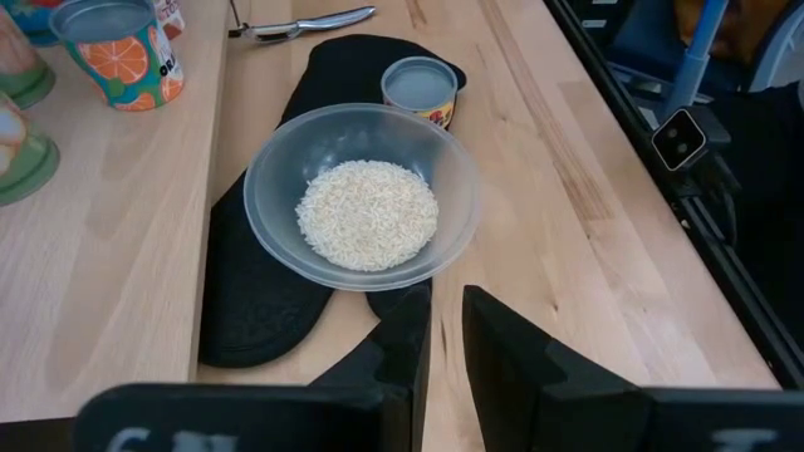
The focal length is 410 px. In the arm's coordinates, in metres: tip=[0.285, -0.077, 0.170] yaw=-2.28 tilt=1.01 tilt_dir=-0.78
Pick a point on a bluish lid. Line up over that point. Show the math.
Bluish lid: pixel (88, 20)
Going straight down, the gripper lands at: (394, 434)
Gap right in the picture ~ -0.219 m
Gap up in the picture ~ 0.228 m
Picture right, in the arm's axes = (cos(yaw), sin(yaw)) = (cos(-2.28), sin(-2.28)) = (-0.651, -0.759)
Picture up, in the arm's axes = (-sin(yaw), cos(yaw)) = (0.759, -0.651)
Move = gap right * picture right + gap up * picture up = -0.219 * (-0.651, -0.759) + 0.228 * (0.759, -0.651) = (0.316, 0.018) m
Target = tip + move = (0.285, -0.077) + (0.316, 0.018) = (0.601, -0.059) m
Length of the move = sqrt(0.316**2 + 0.018**2) = 0.317 m
Lined up before moving (within 0.02 m)? 0.317 >= 0.02, so no
